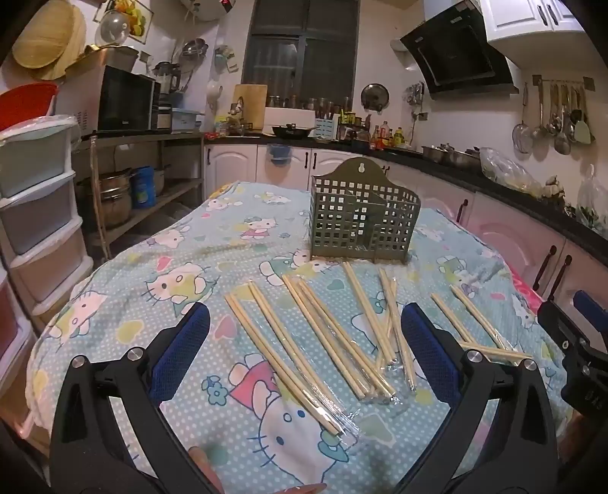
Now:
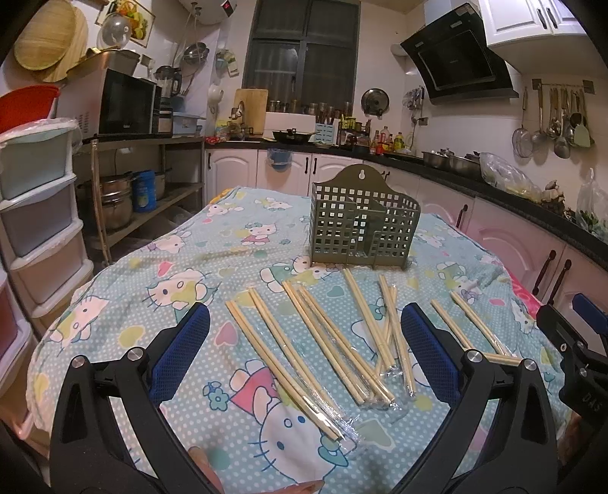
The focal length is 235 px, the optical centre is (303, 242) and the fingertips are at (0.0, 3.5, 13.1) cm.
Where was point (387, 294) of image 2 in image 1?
[387, 288]
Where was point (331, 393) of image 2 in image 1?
[332, 387]
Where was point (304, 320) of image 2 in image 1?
[303, 313]
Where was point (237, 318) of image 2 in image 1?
[236, 311]
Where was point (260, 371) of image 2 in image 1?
[260, 364]
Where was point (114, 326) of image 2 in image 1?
[113, 321]
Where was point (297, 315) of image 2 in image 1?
[296, 308]
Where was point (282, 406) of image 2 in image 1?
[281, 400]
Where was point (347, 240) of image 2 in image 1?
[347, 233]
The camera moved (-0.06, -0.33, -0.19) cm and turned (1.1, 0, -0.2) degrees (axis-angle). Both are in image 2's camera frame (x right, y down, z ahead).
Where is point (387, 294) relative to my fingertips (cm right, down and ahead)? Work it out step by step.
Match in image 1: (387, 288)
Lens distortion: small
Without the rotation = (387, 288) rotated by (-1.1, 0, 0.2) degrees = (387, 293)
Shift in y = 293 - 294 = -1 px, too small to triangulate
Estimated depth ≈ 29.7 cm
Right of the camera ≈ 11.2 cm
Down from the camera ≈ 7.0 cm
From the fingertips = (right, down, depth) - fingertips = (11.2, 7.0, 29.7) - (0.0, 3.5, 13.1) = (11.2, 3.5, 16.6) cm
Between the fingers? no
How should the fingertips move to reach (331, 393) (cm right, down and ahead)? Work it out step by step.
Match in image 1: (332, 387)
Lens distortion: too large to triangulate
Estimated depth ≈ 16.9 cm
Right of the camera ≈ 2.4 cm
Down from the camera ≈ 12.8 cm
From the fingertips = (right, down, depth) - fingertips = (2.4, 12.8, 16.9) - (0.0, 3.5, 13.1) = (2.4, 9.3, 3.8) cm
Between the fingers? no
